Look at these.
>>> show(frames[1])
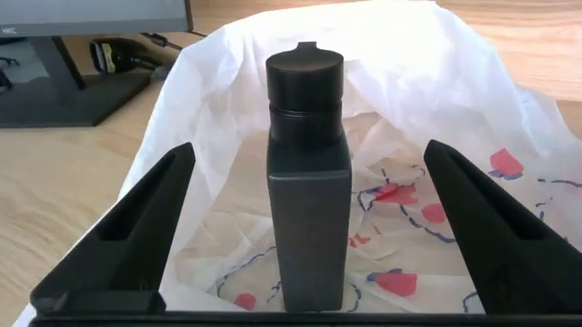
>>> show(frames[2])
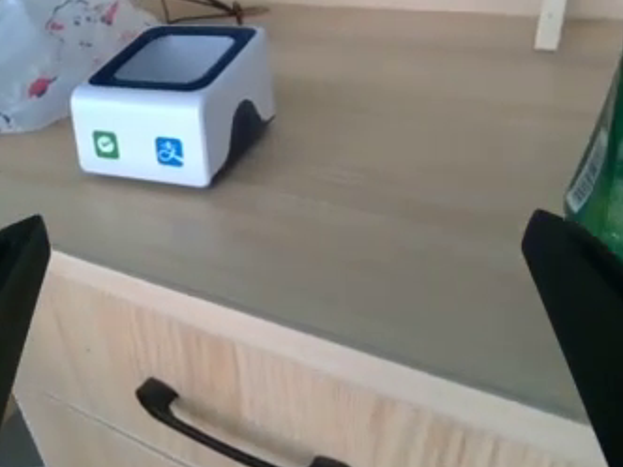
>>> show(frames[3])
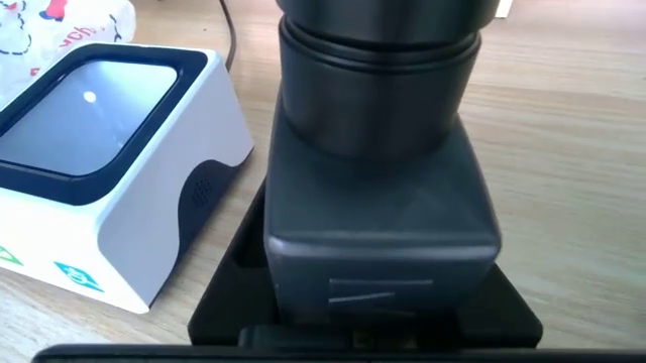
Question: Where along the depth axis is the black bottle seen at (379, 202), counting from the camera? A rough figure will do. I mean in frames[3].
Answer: Approx. 6 cm

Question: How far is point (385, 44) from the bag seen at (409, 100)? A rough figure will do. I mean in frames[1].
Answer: Approx. 5 cm

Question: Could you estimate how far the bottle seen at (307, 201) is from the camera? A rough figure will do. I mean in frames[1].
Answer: Approx. 12 cm

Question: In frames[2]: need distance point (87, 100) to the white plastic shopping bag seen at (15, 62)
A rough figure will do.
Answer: Approx. 13 cm

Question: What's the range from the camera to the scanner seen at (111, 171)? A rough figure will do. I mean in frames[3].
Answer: Approx. 12 cm

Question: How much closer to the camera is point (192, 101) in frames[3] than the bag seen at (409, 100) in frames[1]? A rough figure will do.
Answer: 9 cm

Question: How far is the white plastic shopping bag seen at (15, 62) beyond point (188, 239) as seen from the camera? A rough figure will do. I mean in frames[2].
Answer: Approx. 11 cm

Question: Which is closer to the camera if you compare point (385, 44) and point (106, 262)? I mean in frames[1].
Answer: Point (106, 262)

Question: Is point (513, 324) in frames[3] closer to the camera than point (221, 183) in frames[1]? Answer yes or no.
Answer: Yes

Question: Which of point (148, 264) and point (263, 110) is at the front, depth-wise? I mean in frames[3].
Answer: Point (148, 264)

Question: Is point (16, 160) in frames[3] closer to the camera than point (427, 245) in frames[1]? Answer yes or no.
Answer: Yes

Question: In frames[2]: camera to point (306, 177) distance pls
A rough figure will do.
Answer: Approx. 37 cm

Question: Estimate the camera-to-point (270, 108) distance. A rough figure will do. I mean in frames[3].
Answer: Approx. 24 cm

